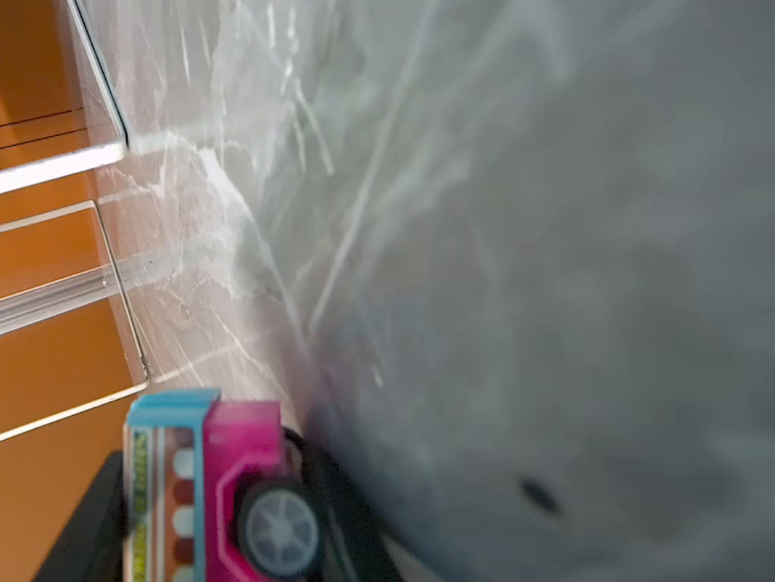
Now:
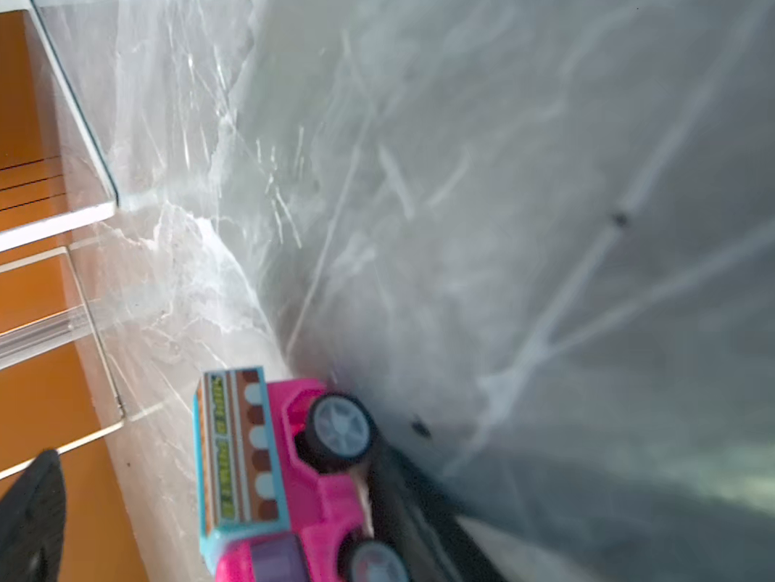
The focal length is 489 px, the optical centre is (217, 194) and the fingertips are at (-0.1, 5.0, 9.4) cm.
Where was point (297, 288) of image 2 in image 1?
[326, 238]
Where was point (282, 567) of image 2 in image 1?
out of view
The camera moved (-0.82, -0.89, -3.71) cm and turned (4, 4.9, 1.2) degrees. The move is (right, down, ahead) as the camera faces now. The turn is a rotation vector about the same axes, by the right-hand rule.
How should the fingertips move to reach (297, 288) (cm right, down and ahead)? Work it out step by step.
Same point in image 1: (326, 238)
Lens distortion: small, but non-square pixels can throw off triangulation
Depth by eye ~ 11.2 cm
Right of the camera ~ 1.8 cm
Down from the camera ~ 2.0 cm
From the fingertips = (right, down, depth) - fingertips = (1.8, 2.0, 11.2) - (-0.1, 5.0, 9.4) = (1.9, -3.0, 1.8) cm
Between the fingers? no
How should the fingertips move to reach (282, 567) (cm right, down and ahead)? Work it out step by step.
Same point in image 1: out of view, so can't triangulate
Depth by eye ~ 7.6 cm
Right of the camera ~ 1.0 cm
Down from the camera ~ 5.4 cm
From the fingertips = (right, down, depth) - fingertips = (1.0, 5.4, 7.6) - (-0.1, 5.0, 9.4) = (1.1, 0.4, -1.8) cm
Between the fingers? yes
